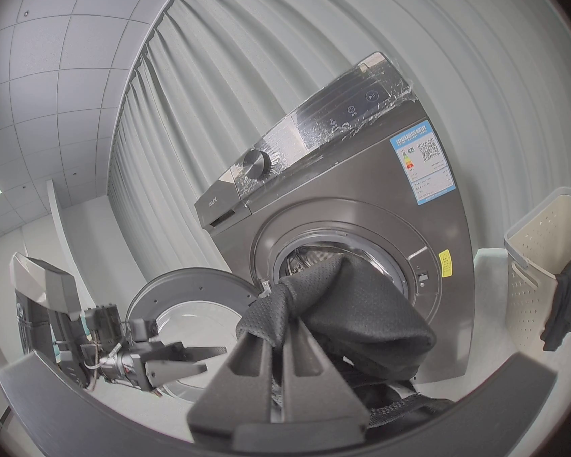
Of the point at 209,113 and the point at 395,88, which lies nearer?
the point at 395,88

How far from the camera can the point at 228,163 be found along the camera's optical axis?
3.313 ft

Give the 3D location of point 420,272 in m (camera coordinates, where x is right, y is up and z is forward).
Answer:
(0.252, -0.085, 0.278)

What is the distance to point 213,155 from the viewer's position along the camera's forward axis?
103.1 centimetres

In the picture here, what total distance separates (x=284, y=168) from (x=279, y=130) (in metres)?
0.07

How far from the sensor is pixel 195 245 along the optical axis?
148.9cm

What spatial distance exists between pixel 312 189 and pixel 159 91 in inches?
69.59

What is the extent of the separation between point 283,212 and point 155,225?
6.770ft

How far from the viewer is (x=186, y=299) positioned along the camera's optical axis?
15.75 inches

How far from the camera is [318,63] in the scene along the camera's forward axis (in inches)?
23.36

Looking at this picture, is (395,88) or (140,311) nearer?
(395,88)

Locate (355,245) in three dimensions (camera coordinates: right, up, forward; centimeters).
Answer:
(13.1, -3.3, 31.9)

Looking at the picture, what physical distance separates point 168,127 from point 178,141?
0.19 meters

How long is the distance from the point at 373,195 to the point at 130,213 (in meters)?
3.00

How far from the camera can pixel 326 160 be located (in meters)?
0.28

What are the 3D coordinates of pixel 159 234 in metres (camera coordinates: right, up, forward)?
(-1.491, -0.086, 1.777)

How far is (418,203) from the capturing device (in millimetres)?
238

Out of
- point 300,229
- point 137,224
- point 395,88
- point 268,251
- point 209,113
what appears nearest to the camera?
point 395,88

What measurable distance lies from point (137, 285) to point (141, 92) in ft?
9.71

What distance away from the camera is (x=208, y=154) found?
1050mm

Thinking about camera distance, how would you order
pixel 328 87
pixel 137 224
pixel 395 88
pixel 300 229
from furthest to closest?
pixel 137 224 → pixel 300 229 → pixel 328 87 → pixel 395 88

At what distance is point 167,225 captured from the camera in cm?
160.3

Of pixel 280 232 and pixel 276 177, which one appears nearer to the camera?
pixel 276 177
